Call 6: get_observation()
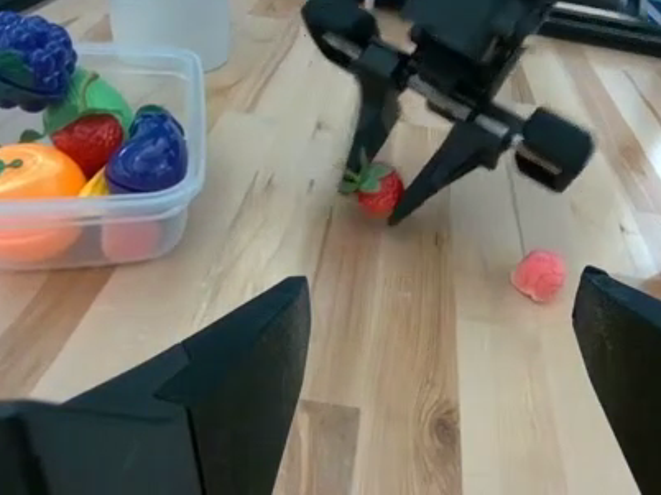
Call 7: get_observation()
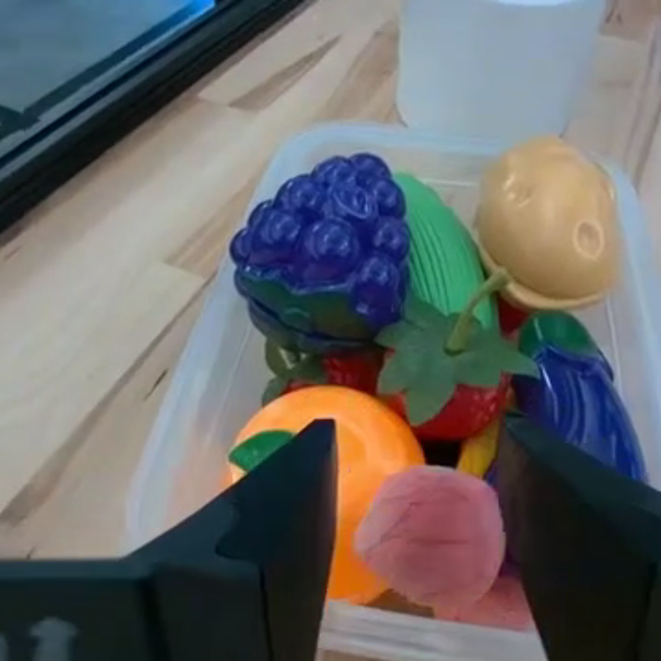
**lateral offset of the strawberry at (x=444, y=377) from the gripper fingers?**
right 10 millimetres

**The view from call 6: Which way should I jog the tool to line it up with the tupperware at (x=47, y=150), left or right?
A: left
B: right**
A

